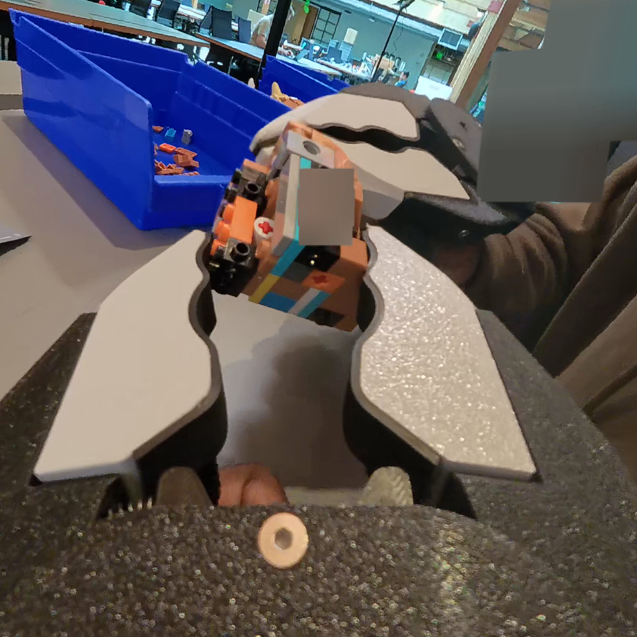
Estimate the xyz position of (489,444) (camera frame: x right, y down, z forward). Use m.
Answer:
(0.026, 0.019, 0.071)

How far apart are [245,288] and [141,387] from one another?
1.89 inches

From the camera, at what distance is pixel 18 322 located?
20.2cm

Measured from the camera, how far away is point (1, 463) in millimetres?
62

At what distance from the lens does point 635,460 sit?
0.211m

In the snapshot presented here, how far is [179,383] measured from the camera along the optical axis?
7.6 centimetres

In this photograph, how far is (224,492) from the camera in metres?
0.179

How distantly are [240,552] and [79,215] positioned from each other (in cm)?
31.9

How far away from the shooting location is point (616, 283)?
284mm

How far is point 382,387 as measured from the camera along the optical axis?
78 mm

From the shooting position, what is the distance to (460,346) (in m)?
0.086

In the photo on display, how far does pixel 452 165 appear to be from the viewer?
0.616 feet

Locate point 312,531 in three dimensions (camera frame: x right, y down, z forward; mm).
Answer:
(-1, 26, 55)

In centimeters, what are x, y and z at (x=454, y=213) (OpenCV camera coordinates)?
(5.2, -4.2, 15.9)
